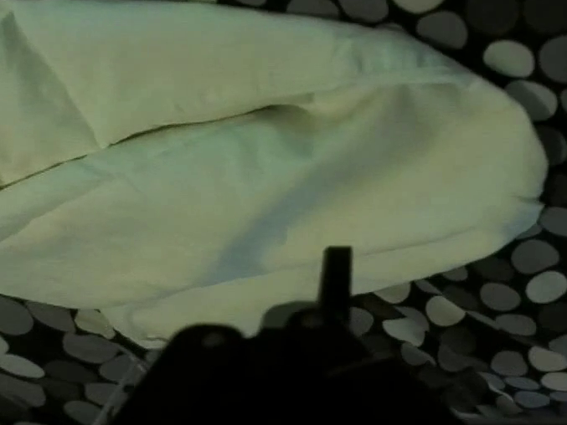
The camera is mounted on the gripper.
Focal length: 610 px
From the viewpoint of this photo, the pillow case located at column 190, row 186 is 33 cm away.
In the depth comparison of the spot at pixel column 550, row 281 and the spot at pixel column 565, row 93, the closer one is the spot at pixel column 565, row 93.
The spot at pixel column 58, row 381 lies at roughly 75 cm from the camera.
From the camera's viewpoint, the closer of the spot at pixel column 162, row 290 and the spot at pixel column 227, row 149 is the spot at pixel column 227, row 149.
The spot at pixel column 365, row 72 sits 27 cm from the camera.
